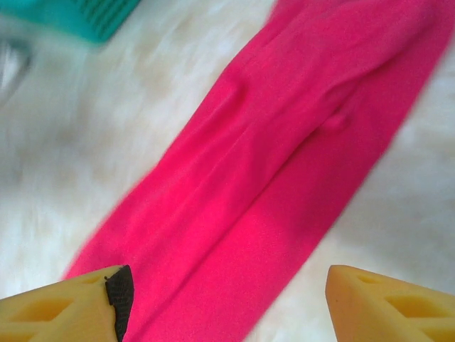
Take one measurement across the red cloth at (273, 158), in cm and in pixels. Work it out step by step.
True size ≈ 16.1 cm
Edge pixels: (203, 102), (341, 212)
Size in the image = √((341 − 203)² + (212 − 102)²) = 176 px
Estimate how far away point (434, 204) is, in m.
0.201
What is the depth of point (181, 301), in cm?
21.2
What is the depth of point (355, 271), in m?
0.083
